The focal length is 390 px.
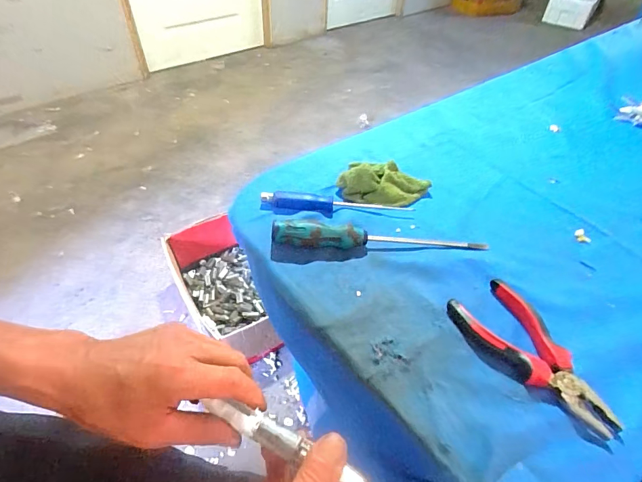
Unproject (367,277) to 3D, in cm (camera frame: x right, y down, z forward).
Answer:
(5.0, 3.9, 42.7)

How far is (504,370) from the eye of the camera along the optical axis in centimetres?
35.5

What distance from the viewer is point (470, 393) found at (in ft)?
1.12

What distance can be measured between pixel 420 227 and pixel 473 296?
0.11 m

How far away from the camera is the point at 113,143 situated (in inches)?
65.54

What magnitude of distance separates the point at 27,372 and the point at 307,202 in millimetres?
321

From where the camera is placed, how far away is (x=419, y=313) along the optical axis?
396mm

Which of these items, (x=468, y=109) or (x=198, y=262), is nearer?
(x=468, y=109)

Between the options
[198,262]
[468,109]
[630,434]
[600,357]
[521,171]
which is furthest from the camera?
[198,262]

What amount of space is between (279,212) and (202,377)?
0.839 feet

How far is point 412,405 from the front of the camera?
1.100 ft

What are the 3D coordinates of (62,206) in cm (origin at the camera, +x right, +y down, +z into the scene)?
(-92.3, -12.5, 141.0)

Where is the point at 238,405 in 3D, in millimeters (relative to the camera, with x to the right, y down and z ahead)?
(-64, 127, 303)

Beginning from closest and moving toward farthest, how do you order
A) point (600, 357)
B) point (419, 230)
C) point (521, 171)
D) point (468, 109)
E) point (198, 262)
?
1. point (600, 357)
2. point (419, 230)
3. point (521, 171)
4. point (468, 109)
5. point (198, 262)

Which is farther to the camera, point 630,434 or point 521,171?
point 521,171

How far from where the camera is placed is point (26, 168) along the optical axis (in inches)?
60.88

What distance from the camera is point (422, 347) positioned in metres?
0.37

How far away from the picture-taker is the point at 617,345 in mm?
379

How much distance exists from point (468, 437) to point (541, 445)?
2.28 inches

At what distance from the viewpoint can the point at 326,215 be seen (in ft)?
1.63

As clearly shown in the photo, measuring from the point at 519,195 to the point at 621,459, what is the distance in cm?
32.9

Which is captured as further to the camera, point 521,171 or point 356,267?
point 521,171

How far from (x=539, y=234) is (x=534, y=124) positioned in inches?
11.21
